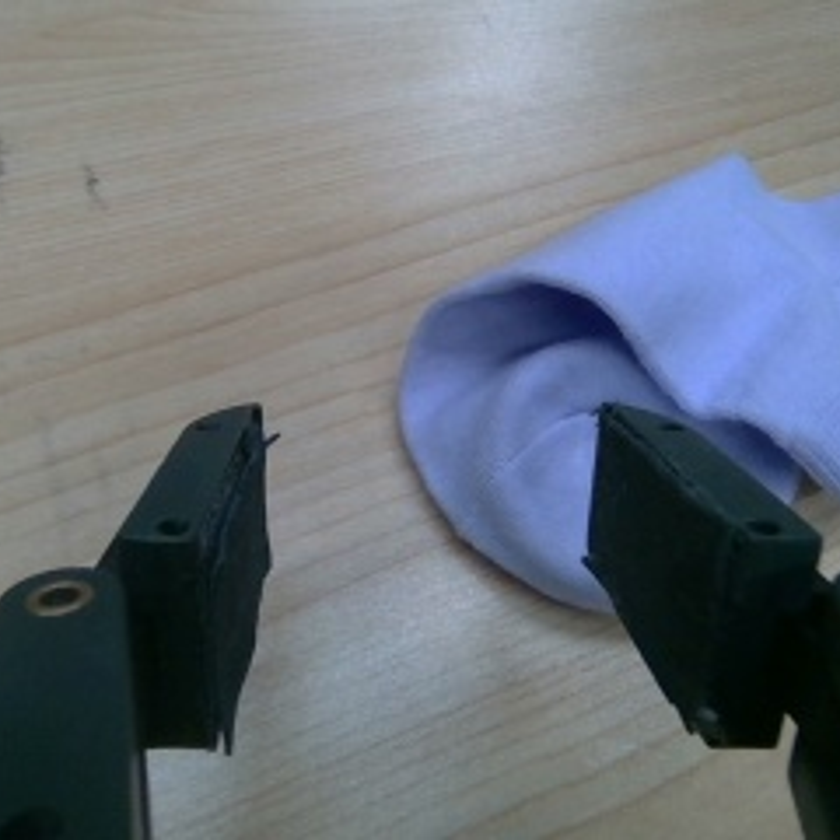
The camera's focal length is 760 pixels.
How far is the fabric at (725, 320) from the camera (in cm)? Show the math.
True size ≈ 6.9 cm
Endpoints: (675, 184), (791, 495)
Size in the image = √((791 - 675)² + (495 - 184)²) = 332 px
Depth = focal length · true size / size in the image = 760 · 6.9 / 332 = 15.8 cm
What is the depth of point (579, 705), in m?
0.125
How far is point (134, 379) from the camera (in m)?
0.155
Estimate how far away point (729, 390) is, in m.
0.137
